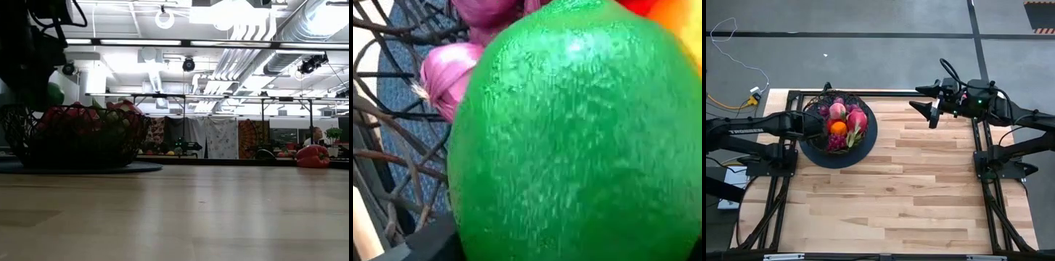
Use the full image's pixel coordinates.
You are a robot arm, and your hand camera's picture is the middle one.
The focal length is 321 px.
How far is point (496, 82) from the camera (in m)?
0.07
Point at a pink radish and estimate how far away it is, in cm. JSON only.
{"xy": [446, 71], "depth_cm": 18.5}
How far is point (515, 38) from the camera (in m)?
0.07
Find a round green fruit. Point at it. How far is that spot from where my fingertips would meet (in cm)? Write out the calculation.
Where the fingertips would meet: at (571, 217), depth ≈ 11.0 cm
Round green fruit: at (584, 159), depth ≈ 6.3 cm
Forward = object depth - fingertip depth = 6.3 - 11.0 = -4.7 cm
Right of the fingertips ≈ -0.2 cm
Down from the fingertips ≈ -1.9 cm
Straight-line distance = sqrt(forward^2 + right^2 + down^2) = sqrt((-4.7)^2 + (-0.2)^2 + (-1.9)^2) = 5.1 cm
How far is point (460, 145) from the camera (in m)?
0.07
